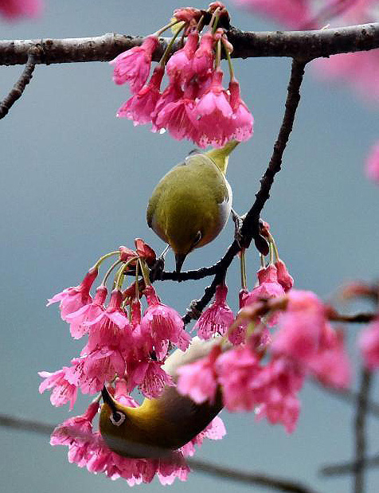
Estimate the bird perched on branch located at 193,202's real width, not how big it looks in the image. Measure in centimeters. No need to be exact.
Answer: Approximately 4 centimeters
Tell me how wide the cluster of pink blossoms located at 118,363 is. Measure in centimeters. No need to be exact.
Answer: Approximately 8 centimeters
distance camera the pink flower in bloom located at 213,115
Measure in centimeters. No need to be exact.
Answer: Approximately 59 centimeters
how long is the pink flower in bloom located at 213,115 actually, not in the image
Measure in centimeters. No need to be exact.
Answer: Approximately 4 centimeters
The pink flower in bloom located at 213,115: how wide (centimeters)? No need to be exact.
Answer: Approximately 2 centimeters
